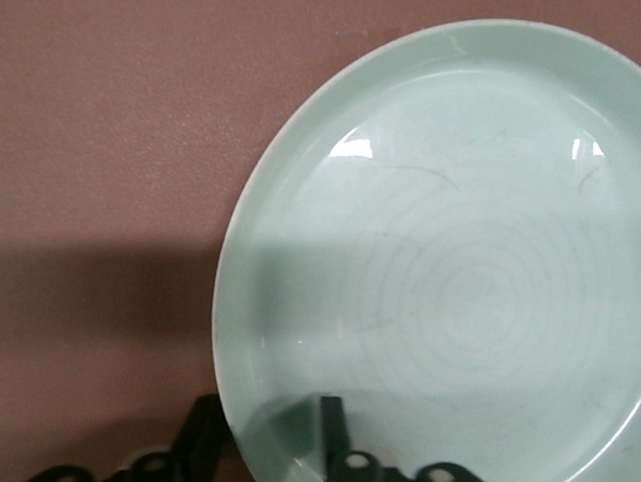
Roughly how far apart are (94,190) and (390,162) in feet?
0.302

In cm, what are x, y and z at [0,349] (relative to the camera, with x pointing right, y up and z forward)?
(-9.4, -3.2, 13.4)

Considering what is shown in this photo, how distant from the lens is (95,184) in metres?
0.138

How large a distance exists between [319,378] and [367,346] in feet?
0.063

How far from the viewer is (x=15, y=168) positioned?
0.435 ft

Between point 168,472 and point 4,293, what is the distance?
0.236 ft

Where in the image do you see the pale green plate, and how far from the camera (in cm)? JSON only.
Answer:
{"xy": [479, 263], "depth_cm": 16.7}

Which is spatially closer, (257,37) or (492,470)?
(257,37)

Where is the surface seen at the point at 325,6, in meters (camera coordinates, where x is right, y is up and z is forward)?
(0.001, 0.074, 0.151)

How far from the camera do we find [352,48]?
0.154 metres

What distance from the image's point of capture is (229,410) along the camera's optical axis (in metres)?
0.141

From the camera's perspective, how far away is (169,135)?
5.60 inches

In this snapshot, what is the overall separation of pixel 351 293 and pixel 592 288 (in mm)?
92

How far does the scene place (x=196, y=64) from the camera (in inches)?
5.63

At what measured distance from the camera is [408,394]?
0.164 m

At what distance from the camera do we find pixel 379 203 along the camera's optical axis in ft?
0.516
